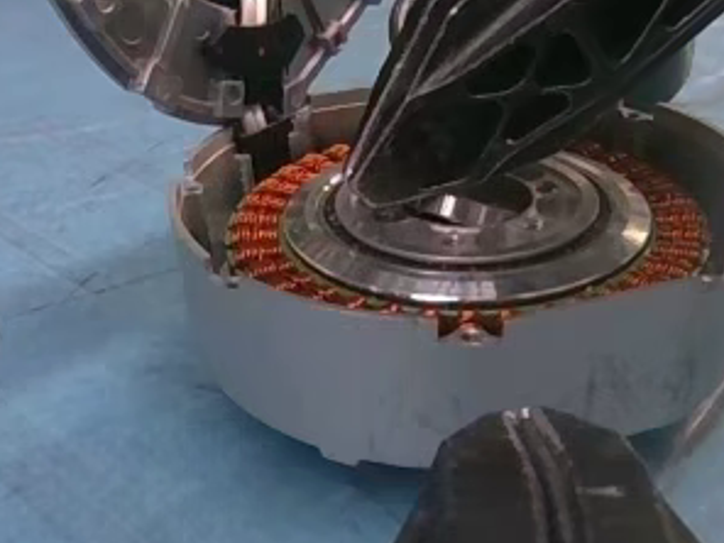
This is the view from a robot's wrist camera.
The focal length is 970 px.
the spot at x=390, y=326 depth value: 126 mm
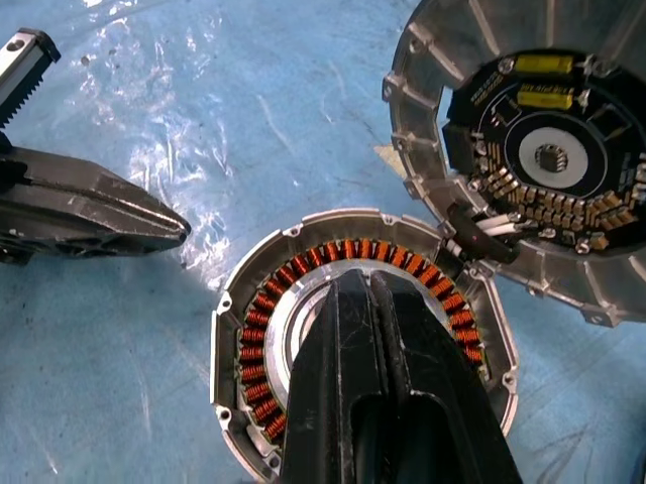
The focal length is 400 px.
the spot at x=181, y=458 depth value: 142 mm
